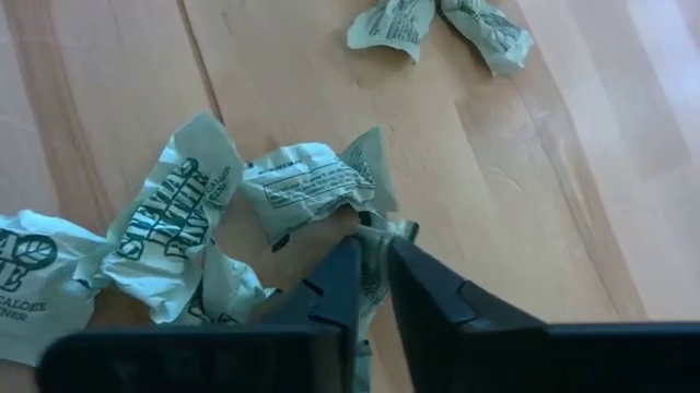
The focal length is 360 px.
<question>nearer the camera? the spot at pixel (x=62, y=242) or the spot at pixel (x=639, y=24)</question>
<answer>The spot at pixel (x=62, y=242).</answer>
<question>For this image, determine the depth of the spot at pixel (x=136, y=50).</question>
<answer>Roughly 105 mm from the viewpoint.</answer>
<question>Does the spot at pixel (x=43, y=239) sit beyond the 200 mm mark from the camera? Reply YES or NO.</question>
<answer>NO</answer>
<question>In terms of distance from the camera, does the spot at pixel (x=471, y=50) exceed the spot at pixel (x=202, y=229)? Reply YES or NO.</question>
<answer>YES</answer>
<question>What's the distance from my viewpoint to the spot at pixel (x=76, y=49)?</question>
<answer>Depth: 100 mm.</answer>
